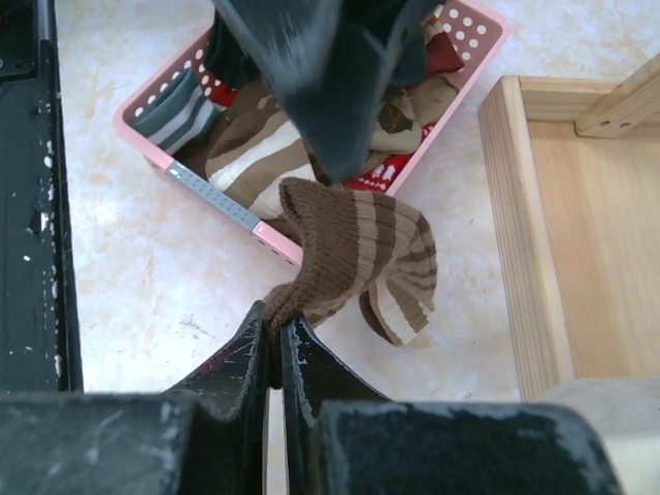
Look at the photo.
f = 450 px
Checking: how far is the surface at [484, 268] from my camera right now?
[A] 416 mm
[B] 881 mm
A

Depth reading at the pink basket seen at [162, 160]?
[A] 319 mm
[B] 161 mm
A

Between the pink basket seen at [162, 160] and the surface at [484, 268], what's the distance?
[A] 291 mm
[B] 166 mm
A

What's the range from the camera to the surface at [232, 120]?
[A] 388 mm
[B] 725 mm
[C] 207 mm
A

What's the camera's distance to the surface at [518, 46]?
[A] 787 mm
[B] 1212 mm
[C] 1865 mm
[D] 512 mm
D

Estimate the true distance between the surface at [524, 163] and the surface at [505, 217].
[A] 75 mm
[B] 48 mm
B

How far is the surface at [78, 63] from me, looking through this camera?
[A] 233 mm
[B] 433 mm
B

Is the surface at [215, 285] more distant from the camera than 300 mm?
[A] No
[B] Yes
B

